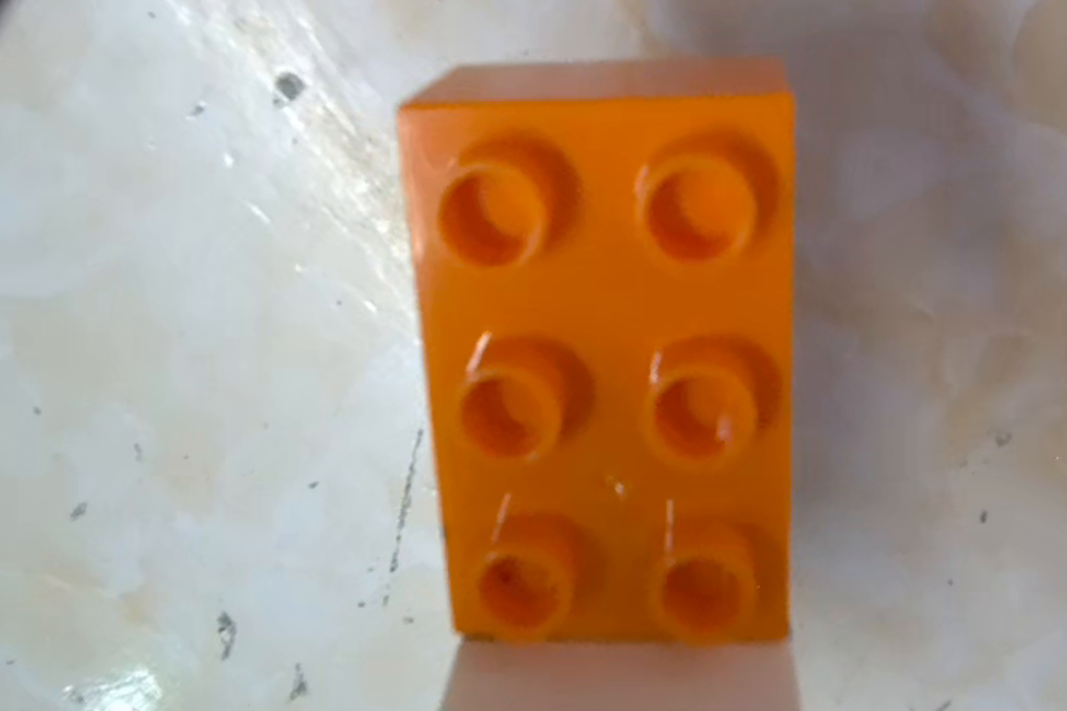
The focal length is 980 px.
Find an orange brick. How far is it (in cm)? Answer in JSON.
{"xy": [598, 185], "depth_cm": 7.9}
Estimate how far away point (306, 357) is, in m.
0.147
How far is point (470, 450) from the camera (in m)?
0.084
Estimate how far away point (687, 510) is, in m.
0.088
